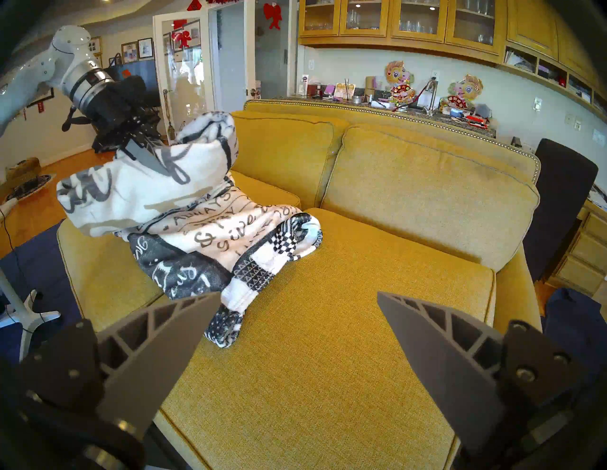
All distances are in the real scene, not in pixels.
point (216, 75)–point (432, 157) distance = 362.5 centimeters.
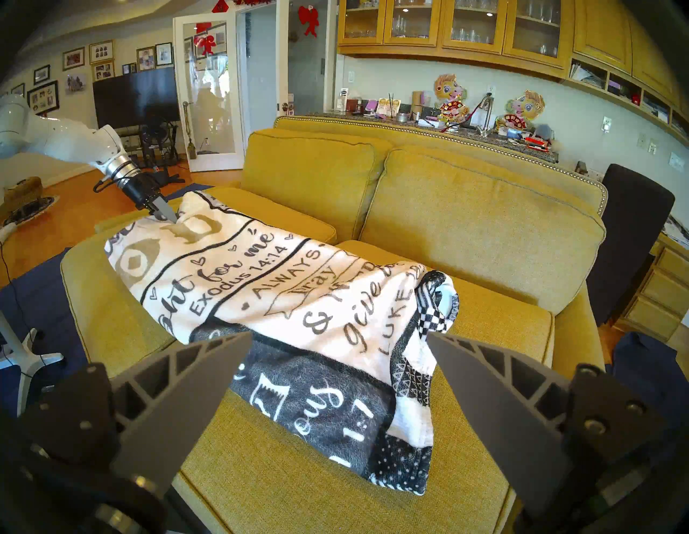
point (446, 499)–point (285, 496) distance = 18.5 centimeters.
